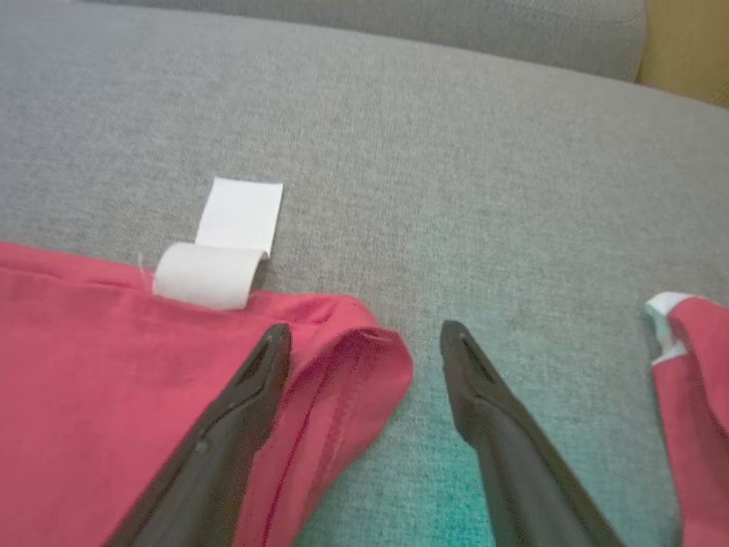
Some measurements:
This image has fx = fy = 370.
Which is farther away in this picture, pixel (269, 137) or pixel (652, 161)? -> pixel (652, 161)
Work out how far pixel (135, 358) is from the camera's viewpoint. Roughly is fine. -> 4 inches
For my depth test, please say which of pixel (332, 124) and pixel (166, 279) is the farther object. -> pixel (332, 124)
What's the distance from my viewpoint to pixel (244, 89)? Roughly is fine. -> 7 inches
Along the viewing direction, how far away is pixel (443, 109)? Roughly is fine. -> 7 inches
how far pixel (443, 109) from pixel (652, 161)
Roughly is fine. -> 4 inches
